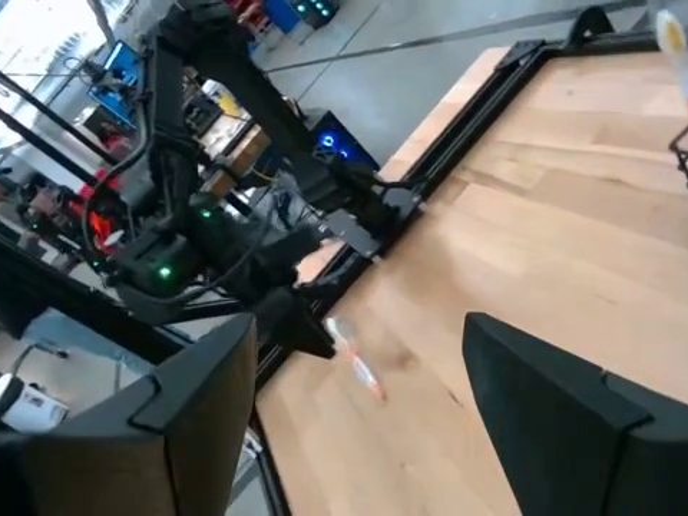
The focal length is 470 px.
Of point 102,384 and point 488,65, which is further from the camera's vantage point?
point 102,384

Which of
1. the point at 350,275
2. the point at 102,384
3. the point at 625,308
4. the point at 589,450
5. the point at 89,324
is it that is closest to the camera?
the point at 589,450

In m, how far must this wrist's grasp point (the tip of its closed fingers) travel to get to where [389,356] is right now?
0.494

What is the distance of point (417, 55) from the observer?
11.181 ft

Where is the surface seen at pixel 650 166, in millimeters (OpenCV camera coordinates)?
(316, -94, 492)

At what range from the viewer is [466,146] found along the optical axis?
2.416 feet

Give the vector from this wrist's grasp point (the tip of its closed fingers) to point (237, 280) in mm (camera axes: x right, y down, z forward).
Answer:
(-112, 4, 351)

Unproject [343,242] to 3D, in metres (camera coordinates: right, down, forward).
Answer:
(-0.002, -0.027, 0.816)

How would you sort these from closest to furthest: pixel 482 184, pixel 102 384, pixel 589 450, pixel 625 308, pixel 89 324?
1. pixel 589 450
2. pixel 625 308
3. pixel 89 324
4. pixel 482 184
5. pixel 102 384

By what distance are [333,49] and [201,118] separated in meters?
3.034

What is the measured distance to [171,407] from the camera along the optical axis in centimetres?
6.1

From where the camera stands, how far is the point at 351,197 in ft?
2.236

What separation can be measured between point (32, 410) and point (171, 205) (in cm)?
434.8

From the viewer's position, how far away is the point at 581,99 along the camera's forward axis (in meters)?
0.626

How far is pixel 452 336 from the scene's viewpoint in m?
0.538

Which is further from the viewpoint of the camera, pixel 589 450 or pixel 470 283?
pixel 470 283

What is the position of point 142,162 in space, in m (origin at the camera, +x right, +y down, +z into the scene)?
(-0.195, -0.092, 0.439)

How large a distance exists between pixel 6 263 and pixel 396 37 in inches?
156.83

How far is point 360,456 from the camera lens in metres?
0.525

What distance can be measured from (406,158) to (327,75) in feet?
13.979

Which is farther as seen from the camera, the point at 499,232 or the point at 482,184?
the point at 482,184

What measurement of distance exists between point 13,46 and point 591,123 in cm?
500.6

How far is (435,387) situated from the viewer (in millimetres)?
512

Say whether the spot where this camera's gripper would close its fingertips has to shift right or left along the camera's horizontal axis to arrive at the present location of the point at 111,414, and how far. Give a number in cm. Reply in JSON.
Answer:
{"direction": "left", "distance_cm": 3.6}

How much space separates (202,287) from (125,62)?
10.107 feet

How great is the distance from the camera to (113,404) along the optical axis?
0.203 ft

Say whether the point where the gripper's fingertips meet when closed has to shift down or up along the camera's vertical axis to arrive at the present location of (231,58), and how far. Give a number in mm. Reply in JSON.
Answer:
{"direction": "up", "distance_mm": 266}
